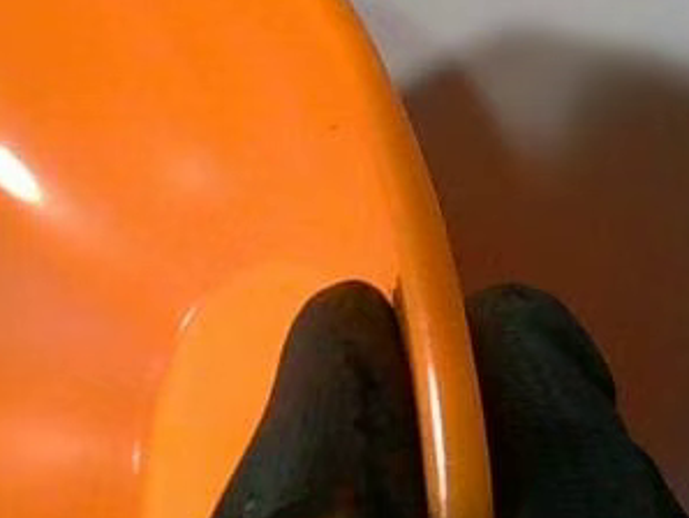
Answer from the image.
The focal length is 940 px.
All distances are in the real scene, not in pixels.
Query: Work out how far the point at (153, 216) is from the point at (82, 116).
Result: ~2.4 cm
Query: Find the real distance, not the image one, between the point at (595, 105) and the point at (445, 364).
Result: ~9.1 cm
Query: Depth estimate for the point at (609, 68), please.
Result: ~14.7 cm
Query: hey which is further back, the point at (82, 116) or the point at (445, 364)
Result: the point at (82, 116)
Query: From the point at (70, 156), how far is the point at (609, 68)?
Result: ~10.8 cm
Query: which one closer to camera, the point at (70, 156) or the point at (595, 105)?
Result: the point at (595, 105)
